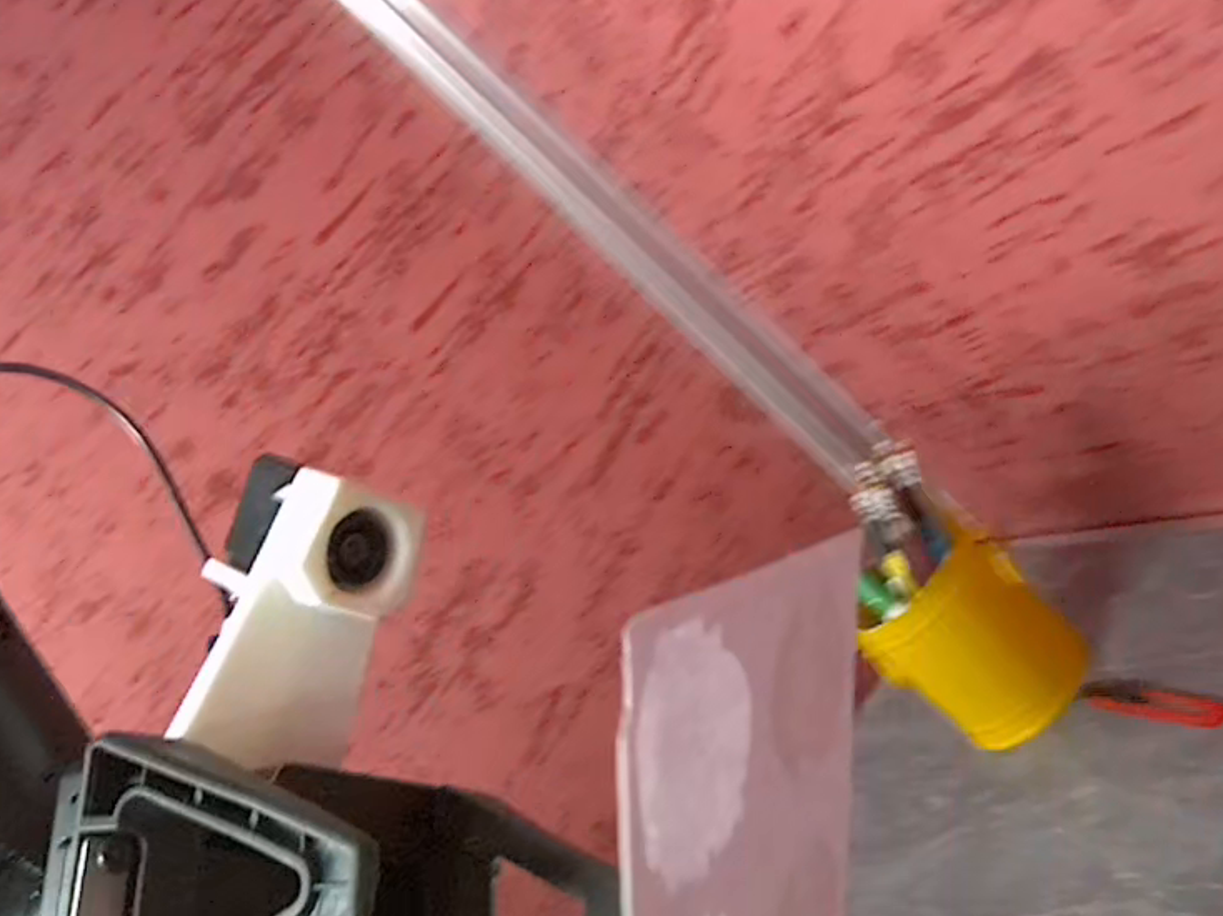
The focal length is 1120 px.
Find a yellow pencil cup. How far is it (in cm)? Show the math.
Location: (980, 642)
Opposite edges: (918, 590), (1055, 718)
Span in the image = √((1055 − 918)² + (718 − 590)²) = 187 px
Real span ≈ 11.7 cm
Depth = focal length × real span / span in the image = 1120 × 11.7 / 187 = 70.1 cm
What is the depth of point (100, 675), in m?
0.750
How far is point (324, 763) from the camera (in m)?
0.305
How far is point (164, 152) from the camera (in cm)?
78.1
